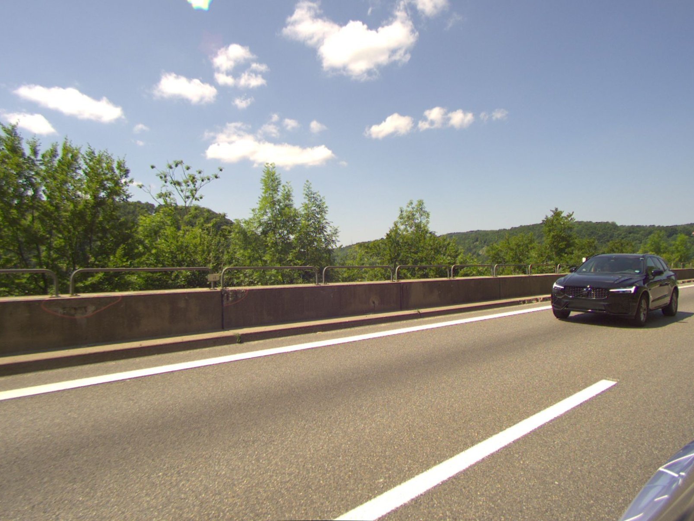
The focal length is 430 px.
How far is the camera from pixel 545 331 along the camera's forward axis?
8.92 meters

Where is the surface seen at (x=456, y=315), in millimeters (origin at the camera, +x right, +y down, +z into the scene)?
(2751, 1331, 11016)

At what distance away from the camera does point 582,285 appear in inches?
411

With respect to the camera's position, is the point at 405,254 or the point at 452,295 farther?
the point at 405,254

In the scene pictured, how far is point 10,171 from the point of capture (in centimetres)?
1087

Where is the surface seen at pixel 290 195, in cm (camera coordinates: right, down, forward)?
(-223, -246, 1684)

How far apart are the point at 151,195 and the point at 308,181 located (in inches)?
348

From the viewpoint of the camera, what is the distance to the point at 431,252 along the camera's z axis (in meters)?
21.4

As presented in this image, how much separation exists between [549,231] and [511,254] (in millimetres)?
3757

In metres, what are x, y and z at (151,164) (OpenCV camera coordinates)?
(-9.57, -4.49, 20.59)

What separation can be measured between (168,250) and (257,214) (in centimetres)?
464

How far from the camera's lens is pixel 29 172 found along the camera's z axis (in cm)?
1197

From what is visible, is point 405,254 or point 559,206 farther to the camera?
point 559,206

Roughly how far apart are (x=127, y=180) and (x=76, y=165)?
6.76ft

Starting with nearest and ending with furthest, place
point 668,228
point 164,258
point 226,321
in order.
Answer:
point 226,321 → point 164,258 → point 668,228

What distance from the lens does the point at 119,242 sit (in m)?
11.9

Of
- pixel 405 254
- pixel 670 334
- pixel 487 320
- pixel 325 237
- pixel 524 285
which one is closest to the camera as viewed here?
pixel 670 334

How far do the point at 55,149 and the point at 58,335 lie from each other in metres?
8.02

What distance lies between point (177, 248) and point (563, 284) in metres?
10.9

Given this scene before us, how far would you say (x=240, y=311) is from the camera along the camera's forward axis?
8090 millimetres

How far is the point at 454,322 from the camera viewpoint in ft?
32.5

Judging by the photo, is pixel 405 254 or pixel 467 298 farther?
pixel 405 254

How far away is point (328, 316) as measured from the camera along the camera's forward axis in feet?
31.4
